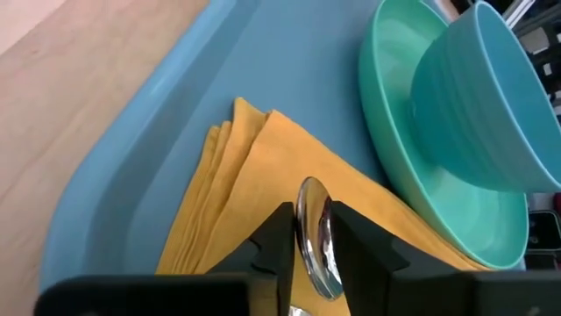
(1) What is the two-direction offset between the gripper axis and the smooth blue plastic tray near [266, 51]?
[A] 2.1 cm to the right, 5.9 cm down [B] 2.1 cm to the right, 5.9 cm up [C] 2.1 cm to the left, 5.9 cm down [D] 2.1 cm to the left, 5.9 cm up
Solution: D
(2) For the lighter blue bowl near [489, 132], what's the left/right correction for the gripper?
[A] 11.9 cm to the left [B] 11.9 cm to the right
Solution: B
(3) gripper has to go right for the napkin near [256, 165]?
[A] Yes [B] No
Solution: B
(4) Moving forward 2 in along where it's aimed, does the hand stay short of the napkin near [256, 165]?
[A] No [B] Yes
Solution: A
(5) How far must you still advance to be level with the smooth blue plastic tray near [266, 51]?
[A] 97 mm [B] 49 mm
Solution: A
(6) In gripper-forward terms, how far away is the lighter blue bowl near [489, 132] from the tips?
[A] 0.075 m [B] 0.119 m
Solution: A
